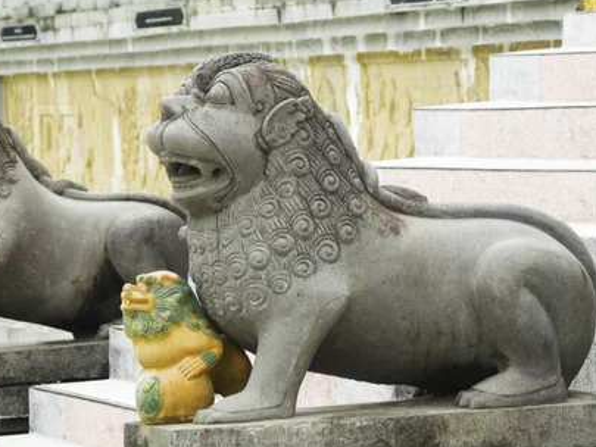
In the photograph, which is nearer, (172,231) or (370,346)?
(370,346)

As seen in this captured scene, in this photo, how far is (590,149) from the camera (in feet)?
38.6

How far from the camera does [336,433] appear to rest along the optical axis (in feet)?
26.6

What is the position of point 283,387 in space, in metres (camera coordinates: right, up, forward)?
(-0.04, -0.44, 8.18)

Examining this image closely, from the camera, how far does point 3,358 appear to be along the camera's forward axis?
1242cm

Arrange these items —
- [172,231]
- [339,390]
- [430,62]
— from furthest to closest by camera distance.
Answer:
[430,62] > [172,231] > [339,390]

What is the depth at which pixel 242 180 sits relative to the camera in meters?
8.31

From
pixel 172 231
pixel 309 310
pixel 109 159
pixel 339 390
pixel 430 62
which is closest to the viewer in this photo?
pixel 309 310

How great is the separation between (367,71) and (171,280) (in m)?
10.3

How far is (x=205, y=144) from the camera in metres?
8.27

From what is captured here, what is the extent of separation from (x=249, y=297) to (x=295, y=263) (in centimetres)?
15

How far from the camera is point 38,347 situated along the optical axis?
1257 centimetres

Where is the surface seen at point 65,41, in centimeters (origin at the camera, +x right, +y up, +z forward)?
(-186, 145, 2437)

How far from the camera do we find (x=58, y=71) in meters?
25.1

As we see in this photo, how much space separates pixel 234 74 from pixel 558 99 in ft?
16.9

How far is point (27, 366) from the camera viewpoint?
1251 centimetres

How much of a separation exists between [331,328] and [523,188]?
259 centimetres

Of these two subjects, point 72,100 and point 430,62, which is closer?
point 430,62

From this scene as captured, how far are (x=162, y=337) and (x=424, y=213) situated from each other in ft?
2.88

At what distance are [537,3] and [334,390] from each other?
647cm

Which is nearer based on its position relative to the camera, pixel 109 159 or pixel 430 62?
pixel 430 62

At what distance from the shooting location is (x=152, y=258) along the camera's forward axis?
40.4 feet

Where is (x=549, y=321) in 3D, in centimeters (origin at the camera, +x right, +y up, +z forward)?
(71, -27, 854)
